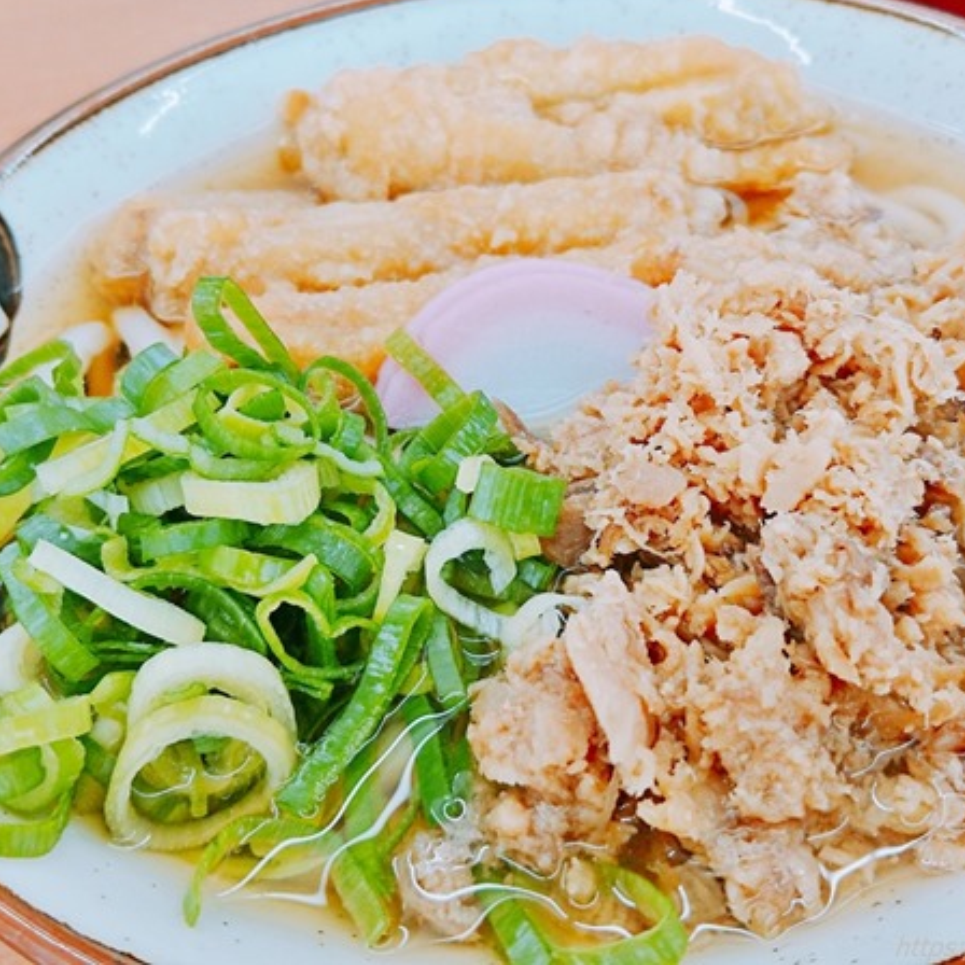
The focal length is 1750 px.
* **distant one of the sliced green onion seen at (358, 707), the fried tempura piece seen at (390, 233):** the fried tempura piece
